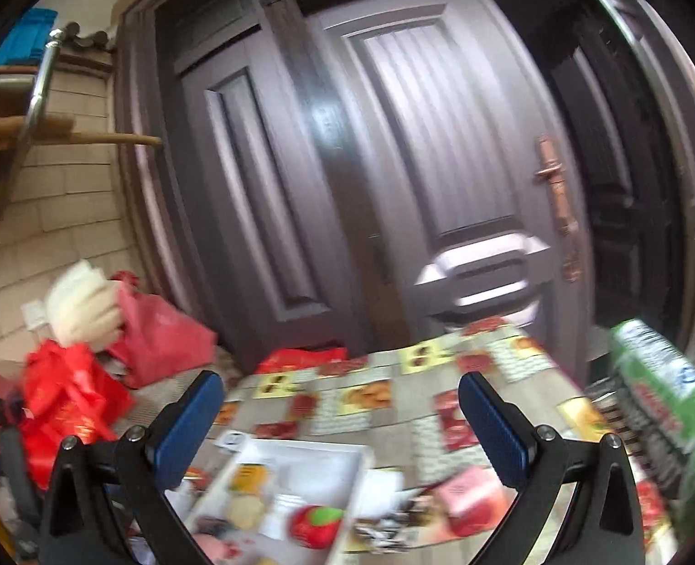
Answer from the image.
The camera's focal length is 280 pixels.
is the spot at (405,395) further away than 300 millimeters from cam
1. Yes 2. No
1.
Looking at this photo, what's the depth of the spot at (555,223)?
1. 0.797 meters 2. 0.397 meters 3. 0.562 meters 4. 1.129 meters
1.
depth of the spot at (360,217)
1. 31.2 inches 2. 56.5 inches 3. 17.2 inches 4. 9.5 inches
1.
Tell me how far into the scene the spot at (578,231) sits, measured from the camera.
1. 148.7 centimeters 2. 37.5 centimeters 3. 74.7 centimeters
3.
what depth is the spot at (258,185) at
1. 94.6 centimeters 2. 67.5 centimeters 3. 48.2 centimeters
1.
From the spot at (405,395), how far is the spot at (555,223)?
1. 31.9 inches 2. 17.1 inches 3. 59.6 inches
1.
